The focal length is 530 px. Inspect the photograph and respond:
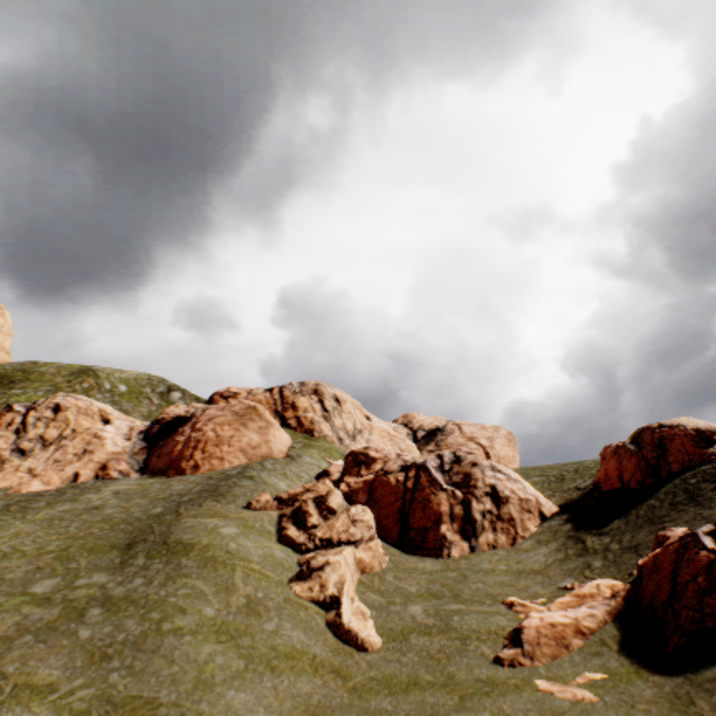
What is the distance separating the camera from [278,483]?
30.7m

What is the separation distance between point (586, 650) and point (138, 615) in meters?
13.6

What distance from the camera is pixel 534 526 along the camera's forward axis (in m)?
27.7

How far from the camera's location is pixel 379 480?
97.7 ft

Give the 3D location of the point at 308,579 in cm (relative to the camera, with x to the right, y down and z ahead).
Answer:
(-178, 839, 1937)

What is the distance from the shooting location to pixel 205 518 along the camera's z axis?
75.7 ft

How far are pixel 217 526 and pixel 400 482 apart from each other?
428 inches

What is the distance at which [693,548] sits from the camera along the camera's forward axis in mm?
14989

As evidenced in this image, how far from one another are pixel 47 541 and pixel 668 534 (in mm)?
24462

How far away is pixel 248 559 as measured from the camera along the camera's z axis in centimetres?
1983

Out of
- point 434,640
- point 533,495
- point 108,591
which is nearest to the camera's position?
point 434,640

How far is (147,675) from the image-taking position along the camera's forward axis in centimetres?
1399

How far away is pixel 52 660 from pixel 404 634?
10.2 meters

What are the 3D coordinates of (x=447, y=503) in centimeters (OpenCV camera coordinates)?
(483, 791, 2721)

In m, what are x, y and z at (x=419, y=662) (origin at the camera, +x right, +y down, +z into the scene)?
(1.89, 9.33, 15.20)

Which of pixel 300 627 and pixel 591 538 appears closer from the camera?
pixel 300 627

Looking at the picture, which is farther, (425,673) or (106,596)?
(106,596)

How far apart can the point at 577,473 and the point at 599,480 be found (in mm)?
7631

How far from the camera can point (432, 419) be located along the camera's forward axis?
222ft

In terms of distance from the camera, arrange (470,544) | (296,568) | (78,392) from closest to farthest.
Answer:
(296,568) → (470,544) → (78,392)

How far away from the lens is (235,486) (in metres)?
28.2

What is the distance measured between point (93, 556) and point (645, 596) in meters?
19.8
